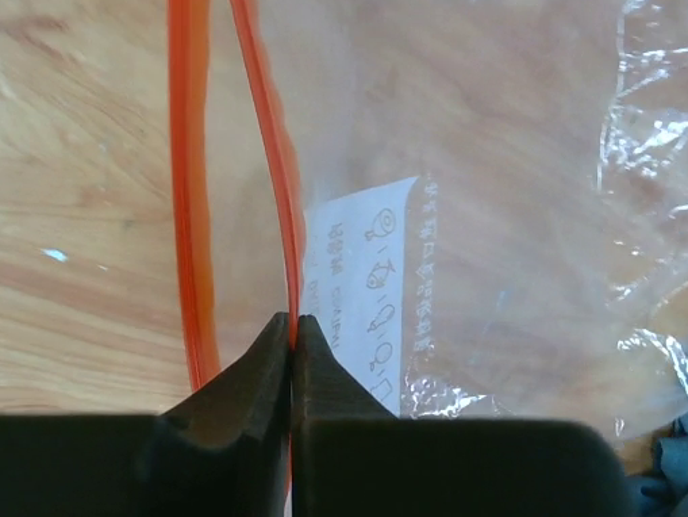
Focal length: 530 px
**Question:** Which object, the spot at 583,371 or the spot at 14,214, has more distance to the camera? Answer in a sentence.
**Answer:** The spot at 583,371, it's more distant.

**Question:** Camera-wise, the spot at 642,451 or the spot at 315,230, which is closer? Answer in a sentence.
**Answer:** That's the spot at 315,230.

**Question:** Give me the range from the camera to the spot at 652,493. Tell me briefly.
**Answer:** Roughly 33 centimeters from the viewpoint.

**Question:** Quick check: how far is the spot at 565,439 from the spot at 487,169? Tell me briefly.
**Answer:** Close to 21 centimeters.

